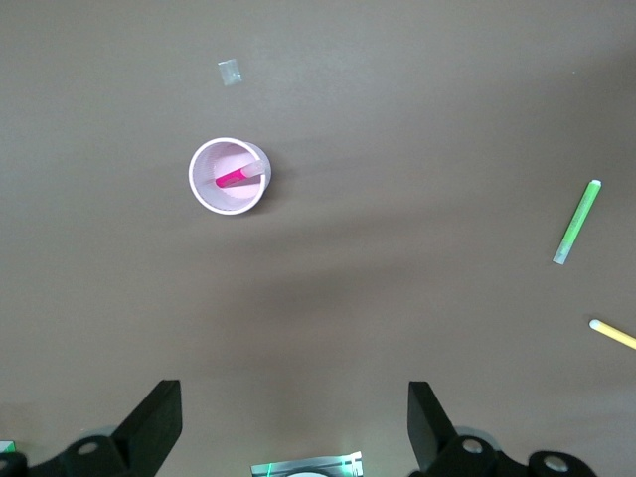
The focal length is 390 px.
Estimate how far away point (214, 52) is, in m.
0.506
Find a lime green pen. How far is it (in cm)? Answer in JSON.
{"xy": [592, 189], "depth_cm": 54.9}
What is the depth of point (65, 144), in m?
0.533
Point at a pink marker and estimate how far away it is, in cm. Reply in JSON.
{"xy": [252, 169], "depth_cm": 44.8}
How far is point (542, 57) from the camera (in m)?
0.513
